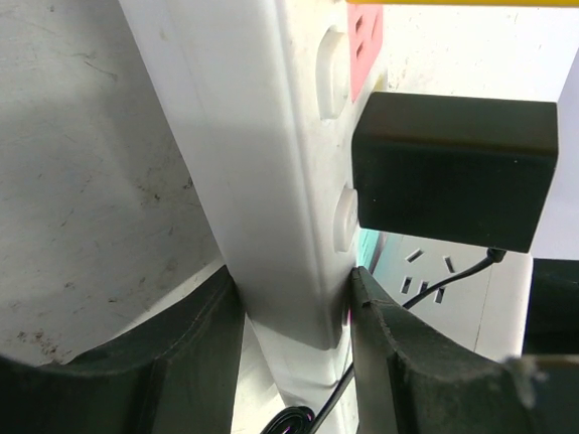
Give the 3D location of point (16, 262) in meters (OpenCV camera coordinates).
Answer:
(-0.064, 0.011, 0.105)

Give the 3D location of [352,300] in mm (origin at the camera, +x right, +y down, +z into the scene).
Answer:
(18, 24, 125)

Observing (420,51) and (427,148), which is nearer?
(427,148)

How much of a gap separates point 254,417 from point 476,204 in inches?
7.19

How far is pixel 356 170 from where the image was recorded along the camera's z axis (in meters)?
0.120

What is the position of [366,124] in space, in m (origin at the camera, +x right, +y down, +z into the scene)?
(0.020, -0.024, 0.115)

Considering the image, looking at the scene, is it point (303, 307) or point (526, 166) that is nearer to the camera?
point (526, 166)

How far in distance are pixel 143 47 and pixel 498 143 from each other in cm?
8.2

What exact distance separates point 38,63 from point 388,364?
9.0 centimetres

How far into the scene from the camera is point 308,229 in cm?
10.0

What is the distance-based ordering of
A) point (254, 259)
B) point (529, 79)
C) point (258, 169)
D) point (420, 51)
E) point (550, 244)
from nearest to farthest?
point (258, 169), point (254, 259), point (420, 51), point (529, 79), point (550, 244)

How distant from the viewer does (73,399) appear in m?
0.047

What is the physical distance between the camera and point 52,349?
0.122 meters

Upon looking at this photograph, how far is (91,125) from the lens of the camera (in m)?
0.105

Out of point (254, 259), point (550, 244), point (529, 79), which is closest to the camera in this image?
point (254, 259)

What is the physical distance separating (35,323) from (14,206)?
0.034 meters

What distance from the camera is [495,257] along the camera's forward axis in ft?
0.530

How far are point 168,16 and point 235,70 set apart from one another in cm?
1.3

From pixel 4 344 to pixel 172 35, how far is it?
88 mm

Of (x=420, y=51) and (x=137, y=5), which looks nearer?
(x=137, y=5)

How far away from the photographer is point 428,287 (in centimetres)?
16.4

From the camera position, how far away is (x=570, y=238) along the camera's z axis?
740 mm

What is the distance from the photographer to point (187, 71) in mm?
79
